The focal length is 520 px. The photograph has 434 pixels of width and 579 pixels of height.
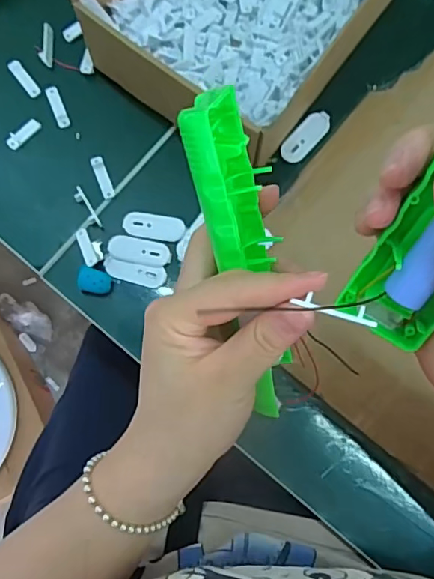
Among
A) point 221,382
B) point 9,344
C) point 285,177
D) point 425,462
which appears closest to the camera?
point 221,382

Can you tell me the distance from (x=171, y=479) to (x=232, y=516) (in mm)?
171

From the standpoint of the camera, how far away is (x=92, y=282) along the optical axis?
404 mm

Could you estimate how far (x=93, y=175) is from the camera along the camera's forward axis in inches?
17.09

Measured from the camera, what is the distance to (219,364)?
0.776 feet

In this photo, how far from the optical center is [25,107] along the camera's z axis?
1.472 ft

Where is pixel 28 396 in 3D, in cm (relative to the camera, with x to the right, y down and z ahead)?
(-38.5, 21.9, 103.4)

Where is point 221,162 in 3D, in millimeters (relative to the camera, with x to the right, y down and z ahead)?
(2, -51, 221)

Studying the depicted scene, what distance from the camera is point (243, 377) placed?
0.777 ft

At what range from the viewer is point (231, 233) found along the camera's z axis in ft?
0.762

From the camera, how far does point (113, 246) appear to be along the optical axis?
1.379ft

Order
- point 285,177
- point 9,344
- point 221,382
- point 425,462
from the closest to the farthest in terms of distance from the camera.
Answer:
point 221,382
point 425,462
point 285,177
point 9,344

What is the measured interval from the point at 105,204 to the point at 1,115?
4.68 inches

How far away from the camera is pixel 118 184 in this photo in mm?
433

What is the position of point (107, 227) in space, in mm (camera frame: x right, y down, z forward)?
(-88, -48, 424)

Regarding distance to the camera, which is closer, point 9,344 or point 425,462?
point 425,462

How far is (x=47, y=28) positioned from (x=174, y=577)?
436 mm

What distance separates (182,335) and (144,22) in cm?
30.8

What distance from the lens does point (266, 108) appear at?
39.9cm

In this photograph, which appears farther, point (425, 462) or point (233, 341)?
point (425, 462)

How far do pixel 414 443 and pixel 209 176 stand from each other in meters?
0.268

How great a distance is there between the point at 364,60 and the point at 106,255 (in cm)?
26.8
